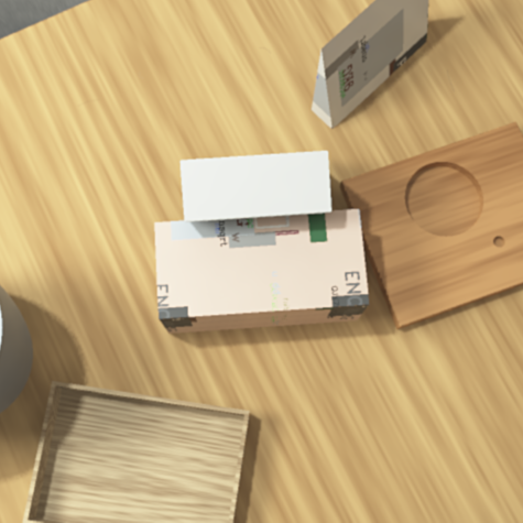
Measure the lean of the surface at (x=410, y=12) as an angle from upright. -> Roughly 13 deg
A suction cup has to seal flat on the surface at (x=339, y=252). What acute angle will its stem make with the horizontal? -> Roughly 90 deg
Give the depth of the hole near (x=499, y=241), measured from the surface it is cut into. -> Roughly 4 mm
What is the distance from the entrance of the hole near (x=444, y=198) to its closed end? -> Roughly 8 mm
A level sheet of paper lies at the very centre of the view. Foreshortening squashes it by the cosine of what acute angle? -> Roughly 14 deg
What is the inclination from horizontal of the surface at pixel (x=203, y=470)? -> Roughly 0 deg
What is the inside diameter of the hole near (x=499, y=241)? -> Roughly 7 mm
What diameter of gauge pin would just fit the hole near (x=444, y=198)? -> Roughly 48 mm
